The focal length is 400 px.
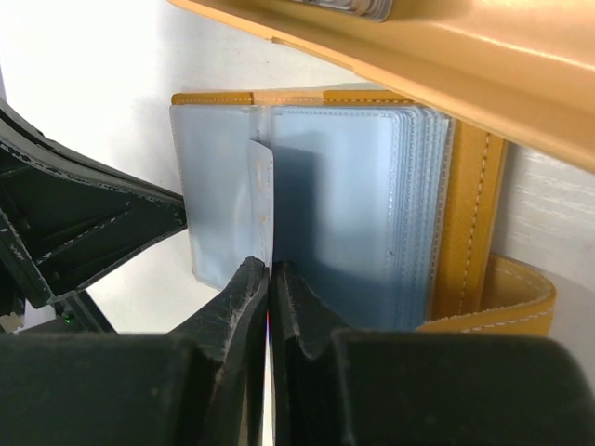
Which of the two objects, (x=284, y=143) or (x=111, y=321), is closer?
(x=284, y=143)

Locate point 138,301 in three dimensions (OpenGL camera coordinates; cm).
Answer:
(-13.2, -6.5, -32.5)

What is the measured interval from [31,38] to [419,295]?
458 millimetres

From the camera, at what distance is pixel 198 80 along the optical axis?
0.636ft

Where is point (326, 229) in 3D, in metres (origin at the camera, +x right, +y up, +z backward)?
(0.010, -0.002, -0.136)

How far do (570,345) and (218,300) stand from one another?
89mm

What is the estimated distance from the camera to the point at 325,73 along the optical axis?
13.9 cm

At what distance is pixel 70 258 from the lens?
0.184 meters

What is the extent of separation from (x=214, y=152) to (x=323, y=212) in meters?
0.075

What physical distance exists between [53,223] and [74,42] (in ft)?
0.667

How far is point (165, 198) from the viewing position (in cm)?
20.4

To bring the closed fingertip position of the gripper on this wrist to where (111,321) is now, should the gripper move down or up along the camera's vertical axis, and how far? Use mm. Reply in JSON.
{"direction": "down", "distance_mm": 84}

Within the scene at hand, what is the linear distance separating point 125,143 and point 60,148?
0.091m

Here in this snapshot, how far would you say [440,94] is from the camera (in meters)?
0.071

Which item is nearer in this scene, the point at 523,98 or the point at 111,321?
the point at 523,98

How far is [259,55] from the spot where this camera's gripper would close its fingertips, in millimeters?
86

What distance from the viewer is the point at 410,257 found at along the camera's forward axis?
0.118 metres

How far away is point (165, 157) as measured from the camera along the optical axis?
0.236 m

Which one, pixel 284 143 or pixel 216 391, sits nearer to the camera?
pixel 216 391

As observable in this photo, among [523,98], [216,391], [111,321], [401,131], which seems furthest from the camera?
[111,321]

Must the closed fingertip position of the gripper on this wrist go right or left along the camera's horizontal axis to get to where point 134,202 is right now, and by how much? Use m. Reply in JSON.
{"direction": "left", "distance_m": 0.070}

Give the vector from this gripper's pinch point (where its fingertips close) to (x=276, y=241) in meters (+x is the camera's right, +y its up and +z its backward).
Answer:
(0.002, 0.011, -0.006)

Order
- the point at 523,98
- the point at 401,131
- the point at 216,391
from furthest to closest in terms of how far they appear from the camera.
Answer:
the point at 401,131
the point at 523,98
the point at 216,391

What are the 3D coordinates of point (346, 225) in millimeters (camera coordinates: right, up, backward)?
(16, -1, -130)

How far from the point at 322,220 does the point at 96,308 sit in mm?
385

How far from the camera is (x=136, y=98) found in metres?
0.247

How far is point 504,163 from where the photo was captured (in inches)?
4.06
